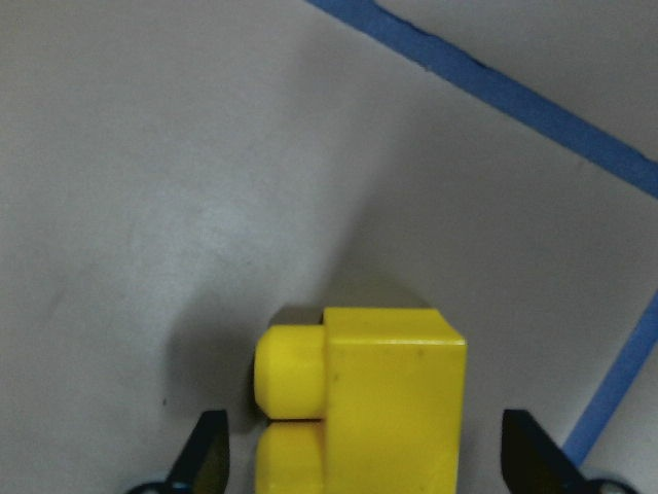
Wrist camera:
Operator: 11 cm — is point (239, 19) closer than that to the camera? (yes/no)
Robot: no
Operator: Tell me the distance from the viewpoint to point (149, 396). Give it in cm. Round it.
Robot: 16 cm
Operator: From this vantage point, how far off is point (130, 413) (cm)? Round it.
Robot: 16 cm
